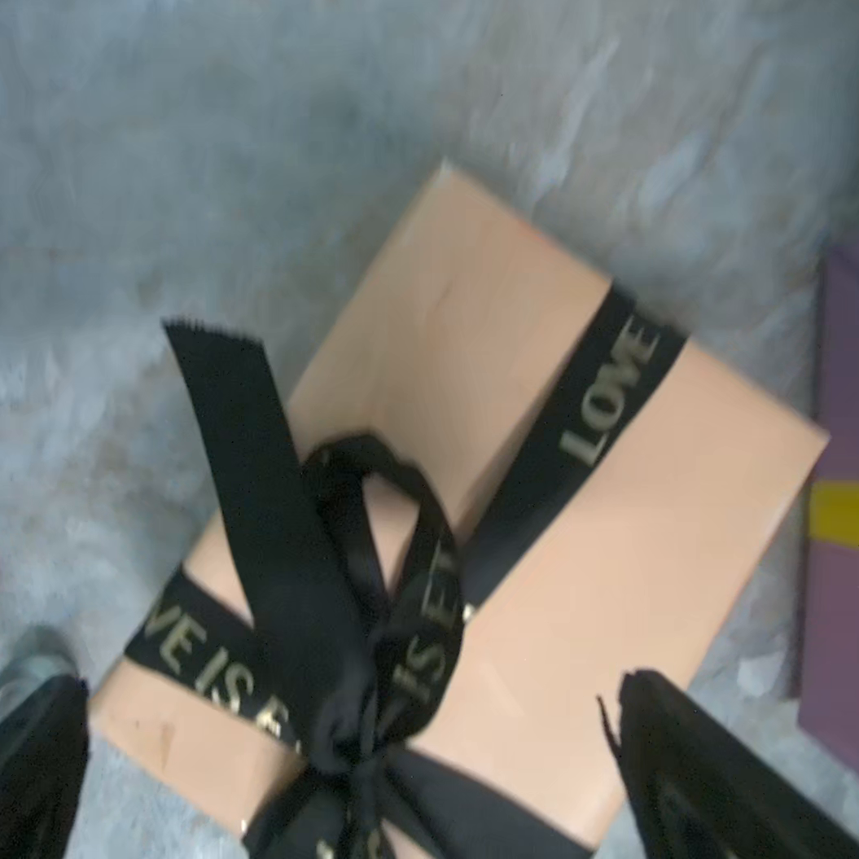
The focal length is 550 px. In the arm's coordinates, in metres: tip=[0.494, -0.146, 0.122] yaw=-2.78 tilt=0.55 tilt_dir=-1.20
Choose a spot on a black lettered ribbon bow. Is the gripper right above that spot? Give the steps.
Black lettered ribbon bow: pixel (358, 653)
Spot straight below the gripper: (351, 618)
Error right in the picture: about 0.002 m
Error up in the picture: about -0.007 m
Picture right, in the arm's axes = (cos(yaw), sin(yaw)) = (cos(-2.78), sin(-2.78)) = (-0.935, -0.354)
Picture up, in the arm's axes = (-sin(yaw), cos(yaw)) = (0.354, -0.935)
Move = error right * picture right + error up * picture up = 0.002 * (-0.935, -0.354) + (-0.007) * (0.354, -0.935) = (-0.004, 0.006) m
Target = tip + move = (0.494, -0.146) + (-0.004, 0.006) = (0.490, -0.140) m
Length of the move = sqrt((-0.004)^2 + 0.006^2) = 0.007 m
Lined up (within 0.02 m)? 0.007 < 0.02, so yes
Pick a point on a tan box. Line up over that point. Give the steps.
Tan box: pixel (451, 341)
Spot straight below the gripper: (351, 618)
Error right in the picture: about 0.028 m
Error up in the picture: about 0.064 m
Picture right, in the arm's axes = (cos(yaw), sin(yaw)) = (cos(-2.78), sin(-2.78)) = (-0.935, -0.354)
Picture up, in the arm's axes = (-sin(yaw), cos(yaw)) = (0.354, -0.935)
Move = error right * picture right + error up * picture up = 0.028 * (-0.935, -0.354) + 0.064 * (0.354, -0.935) = (-0.004, -0.070) m
Target = tip + move = (0.494, -0.146) + (-0.004, -0.070) = (0.490, -0.216) m
Length of the move = sqrt((-0.004)^2 + (-0.070)^2) = 0.070 m
Lined up before the move (within 0.02 m)? 0.070 >= 0.02, so no
